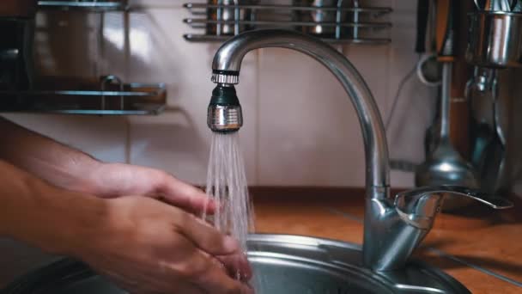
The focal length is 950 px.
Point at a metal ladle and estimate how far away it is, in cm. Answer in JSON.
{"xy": [446, 152], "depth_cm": 136.6}
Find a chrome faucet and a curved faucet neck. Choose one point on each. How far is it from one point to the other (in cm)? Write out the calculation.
Chrome faucet: at (379, 207), depth: about 115.9 cm
Curved faucet neck: at (358, 100), depth: about 113.9 cm
Difference in the image plane: about 13.2 cm
Depth difference = 115.9 - 113.9 = 2.0 cm
Straight-line distance = sqrt(difference in the image plane^2 + depth difference^2) = sqrt(13.2^2 + 2.0^2) = 13.4 cm
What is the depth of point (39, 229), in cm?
89.5
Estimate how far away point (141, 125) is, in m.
1.52
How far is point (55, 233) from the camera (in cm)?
89.8
